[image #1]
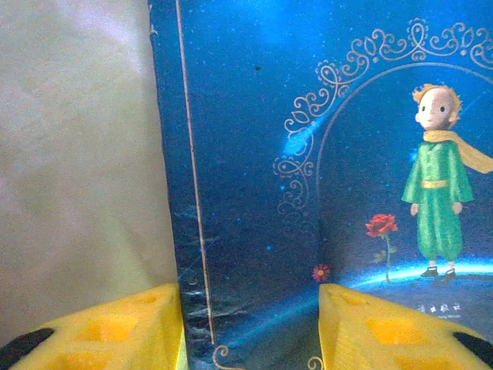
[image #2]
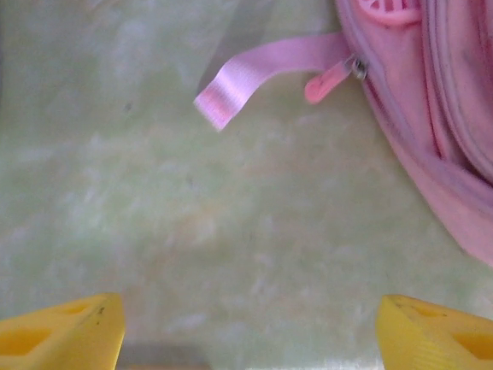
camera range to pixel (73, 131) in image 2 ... 21.4cm
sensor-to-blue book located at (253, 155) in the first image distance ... 8.7cm
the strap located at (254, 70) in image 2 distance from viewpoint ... 19.0cm
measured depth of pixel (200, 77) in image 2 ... 21.2cm
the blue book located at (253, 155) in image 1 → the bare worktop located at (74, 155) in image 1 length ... 5.2cm
